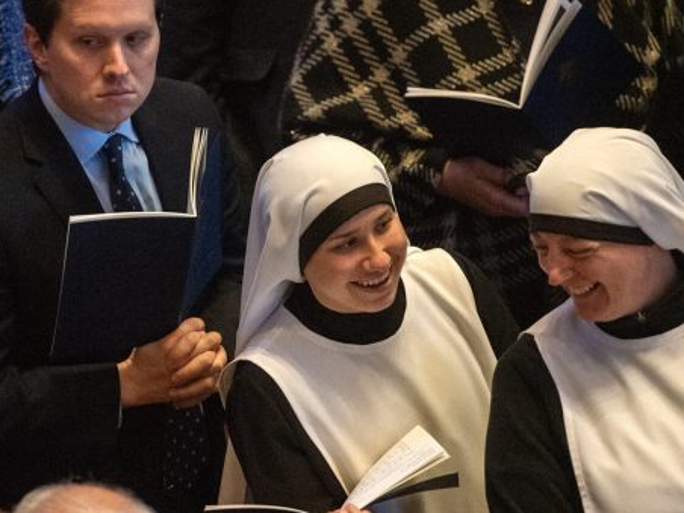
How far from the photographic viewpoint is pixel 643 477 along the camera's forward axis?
7209 mm

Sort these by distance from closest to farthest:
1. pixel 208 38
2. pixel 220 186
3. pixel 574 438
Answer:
pixel 574 438
pixel 220 186
pixel 208 38

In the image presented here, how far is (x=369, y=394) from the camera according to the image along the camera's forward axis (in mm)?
7885

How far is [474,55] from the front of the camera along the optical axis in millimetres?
9444

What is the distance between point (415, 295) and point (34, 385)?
768 millimetres

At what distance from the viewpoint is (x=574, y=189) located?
716 cm

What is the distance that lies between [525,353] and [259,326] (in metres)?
0.70

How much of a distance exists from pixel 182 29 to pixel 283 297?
2.79 metres

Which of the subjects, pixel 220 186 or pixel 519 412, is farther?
pixel 220 186

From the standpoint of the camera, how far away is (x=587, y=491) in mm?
7274

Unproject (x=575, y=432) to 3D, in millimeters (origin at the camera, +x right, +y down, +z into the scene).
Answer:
(414, 311, 7301)

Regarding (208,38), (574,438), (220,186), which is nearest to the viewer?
(574,438)

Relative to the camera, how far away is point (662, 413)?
728 centimetres

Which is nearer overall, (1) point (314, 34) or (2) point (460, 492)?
(2) point (460, 492)

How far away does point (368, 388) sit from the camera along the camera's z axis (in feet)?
25.9

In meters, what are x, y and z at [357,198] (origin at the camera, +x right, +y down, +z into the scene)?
(0.03, -0.11, 7.67)

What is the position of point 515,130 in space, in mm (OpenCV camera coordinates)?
(370, -269, 8820)

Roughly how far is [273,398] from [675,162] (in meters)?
2.01

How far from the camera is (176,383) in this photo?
315 inches

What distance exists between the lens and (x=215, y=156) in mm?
8817

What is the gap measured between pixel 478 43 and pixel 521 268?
53 cm

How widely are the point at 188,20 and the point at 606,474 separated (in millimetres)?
3619
